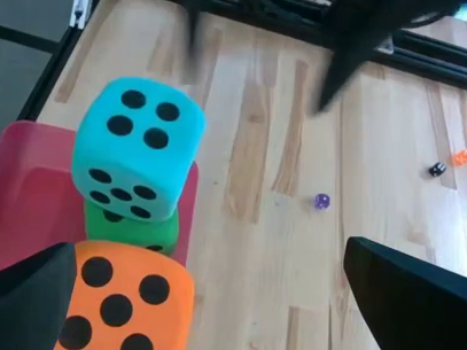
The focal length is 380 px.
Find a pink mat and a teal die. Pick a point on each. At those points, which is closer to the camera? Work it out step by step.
Pink mat: at (15, 211), depth ≈ 37.1 cm
Teal die: at (134, 142), depth ≈ 24.5 cm
Compare the depths: 24.5 < 37.1
Closer: teal die
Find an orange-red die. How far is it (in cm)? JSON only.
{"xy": [116, 321], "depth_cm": 19.3}
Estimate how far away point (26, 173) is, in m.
0.39
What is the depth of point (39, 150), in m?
0.38
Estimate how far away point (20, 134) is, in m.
0.35
